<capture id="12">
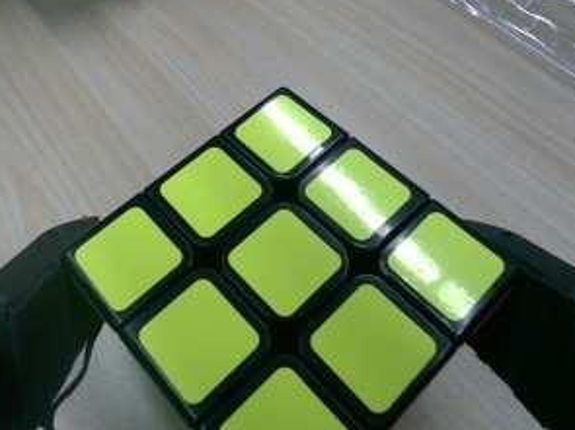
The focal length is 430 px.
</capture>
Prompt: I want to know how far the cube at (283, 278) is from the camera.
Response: 2.6 inches

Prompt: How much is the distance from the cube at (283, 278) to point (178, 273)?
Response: 0.7 inches

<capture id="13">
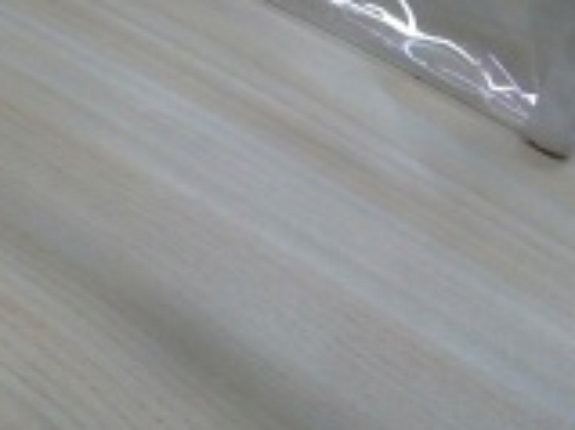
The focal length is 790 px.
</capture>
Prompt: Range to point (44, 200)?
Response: 6.3 inches

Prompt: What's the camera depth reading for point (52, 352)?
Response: 5.5 inches

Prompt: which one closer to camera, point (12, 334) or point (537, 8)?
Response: Point (12, 334)

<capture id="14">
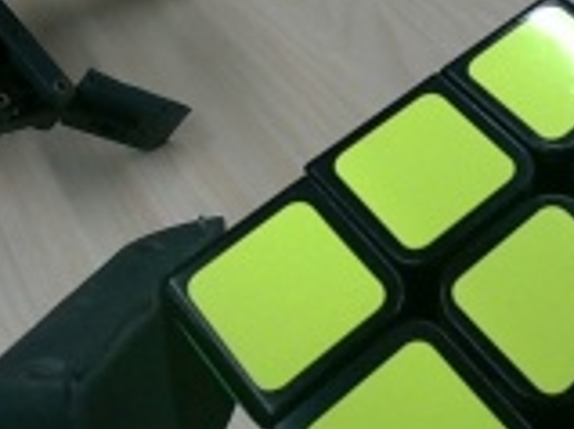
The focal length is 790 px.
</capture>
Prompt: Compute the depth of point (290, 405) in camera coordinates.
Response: 2.8 inches

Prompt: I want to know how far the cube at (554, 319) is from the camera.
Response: 2.7 inches

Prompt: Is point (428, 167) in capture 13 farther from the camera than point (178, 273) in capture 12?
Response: Yes

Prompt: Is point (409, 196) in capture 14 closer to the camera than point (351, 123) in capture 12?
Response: Yes

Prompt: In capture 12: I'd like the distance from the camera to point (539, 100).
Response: 6.6 inches

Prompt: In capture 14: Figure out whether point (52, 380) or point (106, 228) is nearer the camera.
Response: Point (52, 380)

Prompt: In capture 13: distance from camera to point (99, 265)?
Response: 5.9 inches

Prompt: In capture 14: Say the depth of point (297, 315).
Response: 2.9 inches

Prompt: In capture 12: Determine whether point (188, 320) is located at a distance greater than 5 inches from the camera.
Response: No

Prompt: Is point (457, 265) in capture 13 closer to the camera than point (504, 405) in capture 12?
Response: No

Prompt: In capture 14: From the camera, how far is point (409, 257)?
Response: 2.9 inches

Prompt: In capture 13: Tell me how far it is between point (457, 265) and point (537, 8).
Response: 3.2 inches

